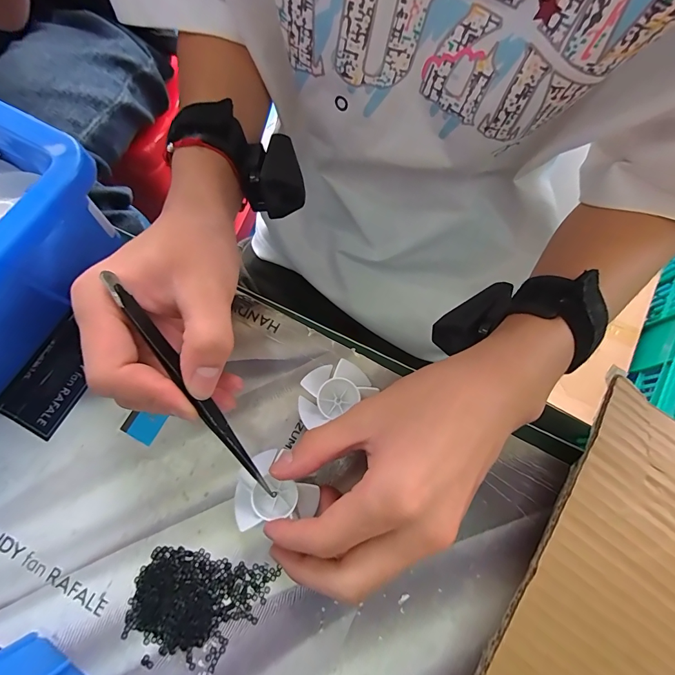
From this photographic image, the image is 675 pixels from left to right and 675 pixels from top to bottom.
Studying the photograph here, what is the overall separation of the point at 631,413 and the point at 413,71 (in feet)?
0.804

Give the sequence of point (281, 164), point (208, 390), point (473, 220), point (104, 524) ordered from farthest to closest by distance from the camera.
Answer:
point (473, 220) → point (281, 164) → point (104, 524) → point (208, 390)

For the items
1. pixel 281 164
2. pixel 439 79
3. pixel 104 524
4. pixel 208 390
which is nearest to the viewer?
pixel 208 390

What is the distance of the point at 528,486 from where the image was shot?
21.8 centimetres

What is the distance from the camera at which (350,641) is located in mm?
194

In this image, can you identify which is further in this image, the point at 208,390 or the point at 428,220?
the point at 428,220

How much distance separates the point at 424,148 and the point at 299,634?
0.318 metres

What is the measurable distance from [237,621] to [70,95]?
49.0cm

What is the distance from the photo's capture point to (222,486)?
213mm

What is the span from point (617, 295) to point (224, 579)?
11.54 inches

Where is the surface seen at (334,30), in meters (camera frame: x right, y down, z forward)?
(-0.002, -0.183, 0.221)

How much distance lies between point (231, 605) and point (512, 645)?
0.138 m

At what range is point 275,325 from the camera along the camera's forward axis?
243 millimetres

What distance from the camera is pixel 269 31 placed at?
24.8 centimetres

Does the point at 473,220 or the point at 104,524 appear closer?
the point at 104,524

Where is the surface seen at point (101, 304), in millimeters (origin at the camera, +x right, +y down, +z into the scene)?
(-101, -14, 160)

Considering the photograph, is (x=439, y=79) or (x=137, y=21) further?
(x=137, y=21)

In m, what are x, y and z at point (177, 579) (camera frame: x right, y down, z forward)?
(-0.086, 0.130, 0.199)

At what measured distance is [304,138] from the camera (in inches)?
12.33

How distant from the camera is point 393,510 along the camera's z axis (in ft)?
0.492

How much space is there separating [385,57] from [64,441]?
0.305 m

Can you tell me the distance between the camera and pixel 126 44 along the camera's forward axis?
1.545 feet

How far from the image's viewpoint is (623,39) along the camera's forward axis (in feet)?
0.577
